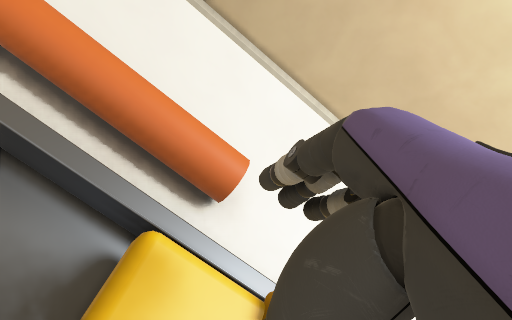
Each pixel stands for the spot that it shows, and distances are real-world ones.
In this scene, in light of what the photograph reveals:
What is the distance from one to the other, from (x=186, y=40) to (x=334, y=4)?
131.6cm

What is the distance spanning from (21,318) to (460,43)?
5.877 ft

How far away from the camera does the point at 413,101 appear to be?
1.798 metres

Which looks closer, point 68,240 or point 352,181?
point 352,181

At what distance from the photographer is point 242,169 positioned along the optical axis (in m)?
0.356

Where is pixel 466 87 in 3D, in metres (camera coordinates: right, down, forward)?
(0.977, -0.337, 1.677)

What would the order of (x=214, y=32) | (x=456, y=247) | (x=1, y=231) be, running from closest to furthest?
(x=456, y=247) → (x=1, y=231) → (x=214, y=32)

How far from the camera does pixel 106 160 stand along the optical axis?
0.337 meters

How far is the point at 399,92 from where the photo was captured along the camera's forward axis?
1.789 meters

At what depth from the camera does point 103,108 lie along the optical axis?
0.325 metres

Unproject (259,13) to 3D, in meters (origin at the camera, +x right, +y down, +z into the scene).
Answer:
(0.017, -0.705, 1.737)

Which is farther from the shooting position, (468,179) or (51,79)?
(51,79)

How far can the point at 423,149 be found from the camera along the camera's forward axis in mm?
85

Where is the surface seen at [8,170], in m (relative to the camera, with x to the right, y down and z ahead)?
(-0.183, 0.008, 0.267)

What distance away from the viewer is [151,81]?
0.418 meters

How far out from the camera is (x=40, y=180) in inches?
10.91

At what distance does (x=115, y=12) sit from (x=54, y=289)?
0.329 m

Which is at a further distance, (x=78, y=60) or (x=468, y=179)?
(x=78, y=60)

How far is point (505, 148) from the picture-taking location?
181.7 cm

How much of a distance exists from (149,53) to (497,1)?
1.545 m

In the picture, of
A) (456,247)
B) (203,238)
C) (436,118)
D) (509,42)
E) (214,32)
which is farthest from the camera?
(436,118)

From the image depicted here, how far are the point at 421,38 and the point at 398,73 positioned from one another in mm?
187
